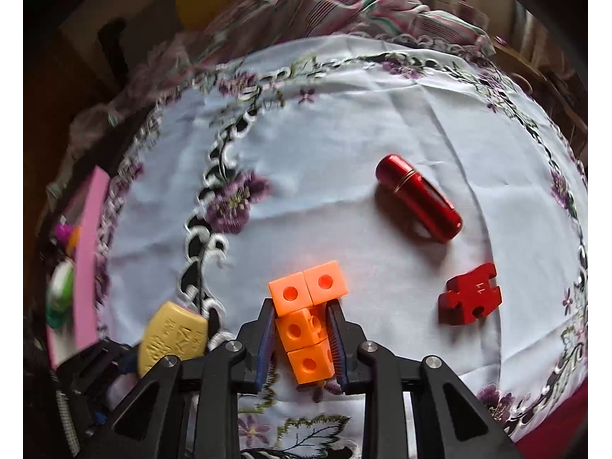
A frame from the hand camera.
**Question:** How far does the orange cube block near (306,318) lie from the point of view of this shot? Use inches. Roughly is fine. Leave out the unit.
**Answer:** 4

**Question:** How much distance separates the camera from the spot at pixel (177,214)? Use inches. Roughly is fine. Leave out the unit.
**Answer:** 7

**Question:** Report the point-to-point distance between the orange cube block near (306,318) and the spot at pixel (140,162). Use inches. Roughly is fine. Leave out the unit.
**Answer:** 12

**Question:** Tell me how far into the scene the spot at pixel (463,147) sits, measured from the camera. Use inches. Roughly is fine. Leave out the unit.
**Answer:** 6

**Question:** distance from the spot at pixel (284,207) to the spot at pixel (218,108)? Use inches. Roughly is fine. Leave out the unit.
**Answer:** 7

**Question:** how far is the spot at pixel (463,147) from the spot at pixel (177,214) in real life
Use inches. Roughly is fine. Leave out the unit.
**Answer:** 11

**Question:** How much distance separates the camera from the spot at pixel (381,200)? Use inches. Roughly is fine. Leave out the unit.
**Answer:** 6

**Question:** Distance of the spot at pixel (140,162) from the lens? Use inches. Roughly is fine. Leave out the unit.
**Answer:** 9

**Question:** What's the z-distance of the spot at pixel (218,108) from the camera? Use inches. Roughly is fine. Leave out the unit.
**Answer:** 9

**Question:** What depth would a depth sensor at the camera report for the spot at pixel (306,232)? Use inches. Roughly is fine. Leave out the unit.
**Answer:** 6

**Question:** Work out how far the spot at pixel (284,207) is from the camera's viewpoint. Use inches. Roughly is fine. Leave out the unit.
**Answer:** 6

